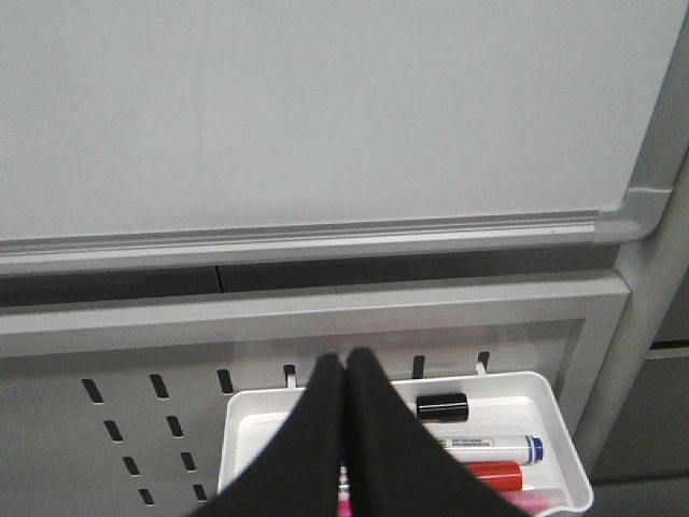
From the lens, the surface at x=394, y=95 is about 23.1 centimetres away.
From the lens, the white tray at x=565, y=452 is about 30.0 centimetres away.
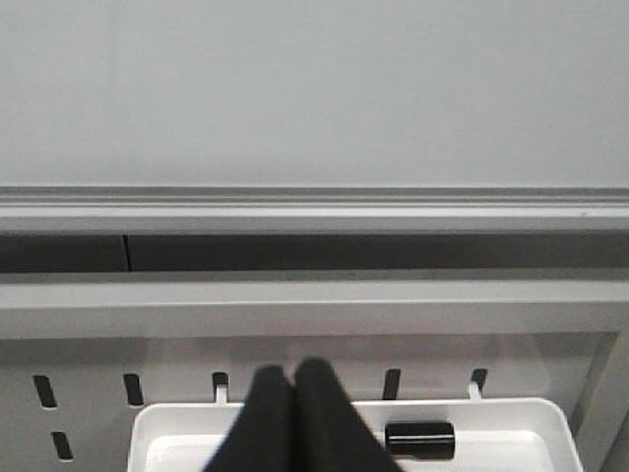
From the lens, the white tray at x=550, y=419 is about 33.4 centimetres away.
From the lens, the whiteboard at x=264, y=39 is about 22.9 centimetres away.
